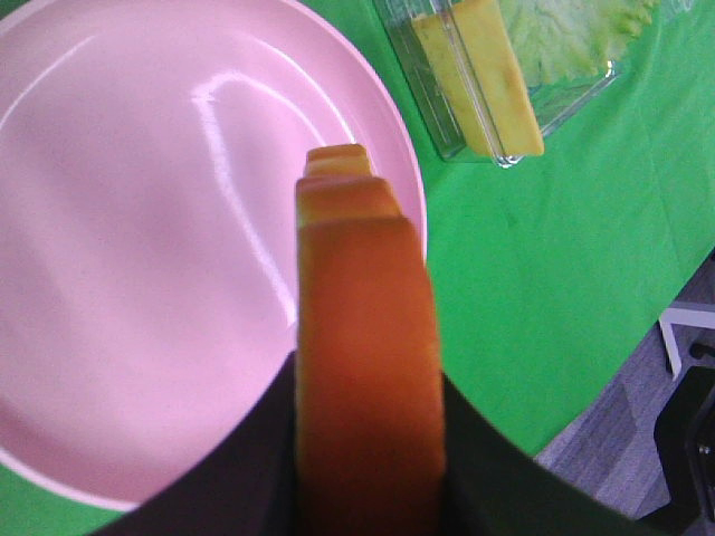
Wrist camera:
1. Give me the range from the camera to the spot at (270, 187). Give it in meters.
0.260 m
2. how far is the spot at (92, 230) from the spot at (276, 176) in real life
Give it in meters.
0.084 m
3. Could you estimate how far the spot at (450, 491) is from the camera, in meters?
0.069 m
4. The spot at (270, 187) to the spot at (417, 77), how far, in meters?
0.113 m
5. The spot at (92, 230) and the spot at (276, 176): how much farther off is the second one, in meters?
0.046 m
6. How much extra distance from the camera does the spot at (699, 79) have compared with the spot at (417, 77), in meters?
0.200 m
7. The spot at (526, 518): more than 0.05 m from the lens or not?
yes
